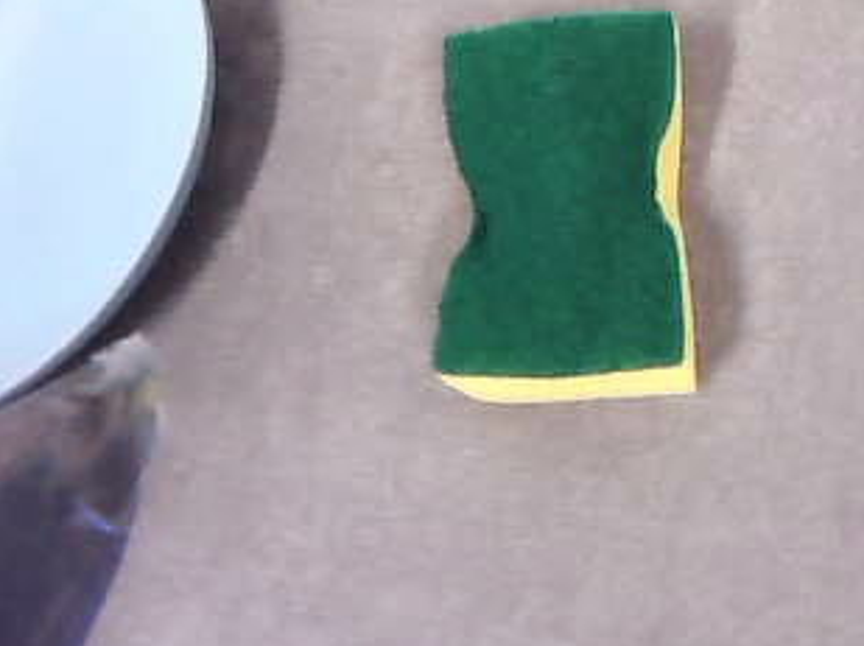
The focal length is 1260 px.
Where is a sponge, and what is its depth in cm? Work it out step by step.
Pixel: (566, 306)
Edge pixels: (547, 18), (566, 398)
Size in the image = sqrt((566 - 547)^2 + (398 - 18)^2) = 380 px
Real size ≈ 10.3 cm
Distance from the camera = focal length * real size / size in the image = 1260 * 10.3 / 380 = 34.2 cm
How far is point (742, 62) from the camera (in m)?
0.368
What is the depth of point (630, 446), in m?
0.337
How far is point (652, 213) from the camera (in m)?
0.329
